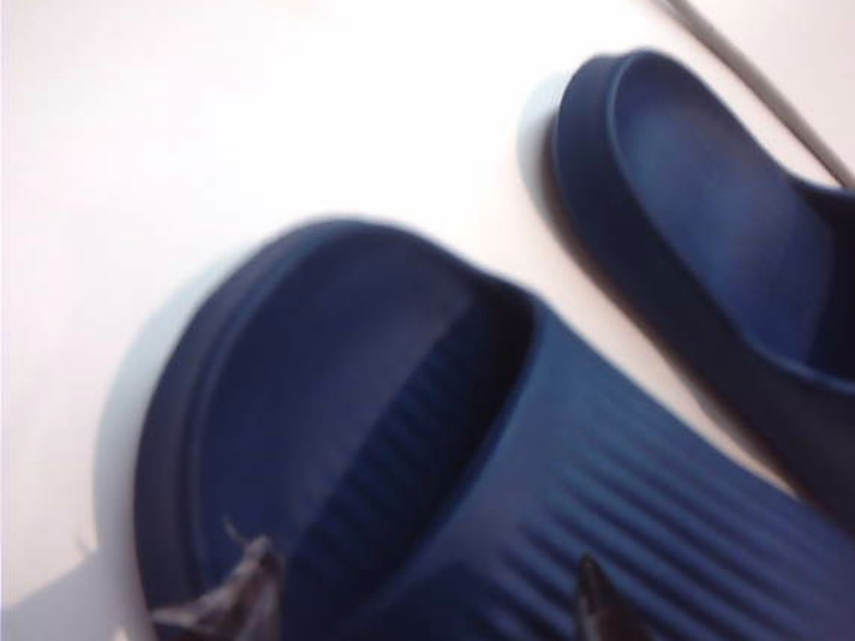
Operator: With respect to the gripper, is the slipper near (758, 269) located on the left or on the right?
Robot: right
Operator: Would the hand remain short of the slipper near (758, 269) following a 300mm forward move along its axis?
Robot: nope
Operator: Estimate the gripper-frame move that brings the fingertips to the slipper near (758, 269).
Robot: 108mm right, 31mm down, 166mm forward
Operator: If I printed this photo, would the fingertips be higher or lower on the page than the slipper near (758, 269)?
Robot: lower
